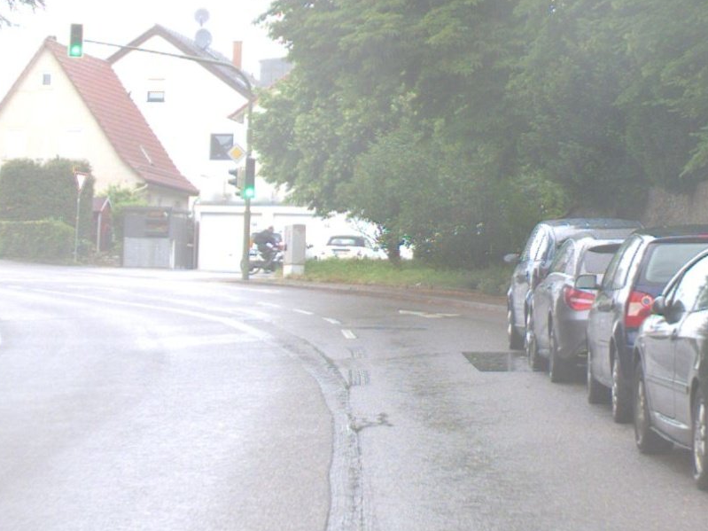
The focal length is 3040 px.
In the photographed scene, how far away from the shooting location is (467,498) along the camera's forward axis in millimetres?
16485

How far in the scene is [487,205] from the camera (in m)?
74.9

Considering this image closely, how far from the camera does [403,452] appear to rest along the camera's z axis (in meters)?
19.8

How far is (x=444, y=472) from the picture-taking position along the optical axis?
1851cm

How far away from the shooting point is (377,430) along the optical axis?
2150 centimetres

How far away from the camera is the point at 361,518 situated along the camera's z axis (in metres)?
15.5

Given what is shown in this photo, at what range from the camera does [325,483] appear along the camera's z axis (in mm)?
17514
